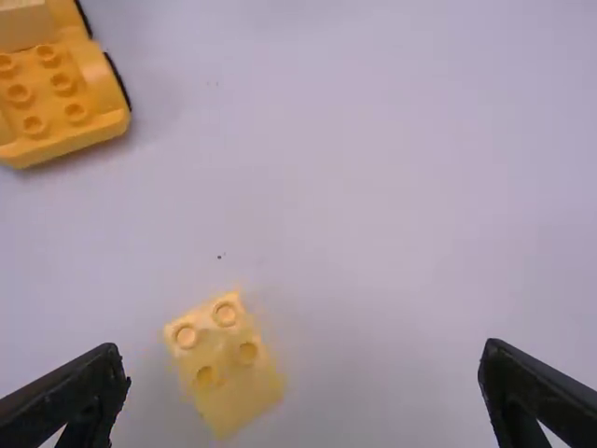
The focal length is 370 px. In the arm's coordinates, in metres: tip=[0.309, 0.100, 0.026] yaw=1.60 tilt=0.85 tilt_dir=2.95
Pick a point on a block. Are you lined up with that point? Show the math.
Block: pixel (233, 382)
Spot straight below the gripper: (273, 365)
Error right in the image ≈ -0.014 m
Error up in the image ≈ -0.006 m
Image right, in the arm's axes = (cos(yaw), sin(yaw)) = (cos(1.60), sin(1.60)) = (-0.029, 1.000)
Image up, in the arm's axes = (-sin(yaw), cos(yaw)) = (-1.000, -0.029)
Move = error right · image right + error up · image up = -0.014 · (-0.029, 1.000) + (-0.006) · (-1.000, -0.029) = (0.006, -0.014) m
New position = tip + move = (0.309, 0.100) + (0.006, -0.014) = (0.315, 0.086) m
Distance to move = √(0.006² + (-0.014)²) = 0.015 m
Lined up (within 0.02 m)? 0.015 < 0.02, so yes
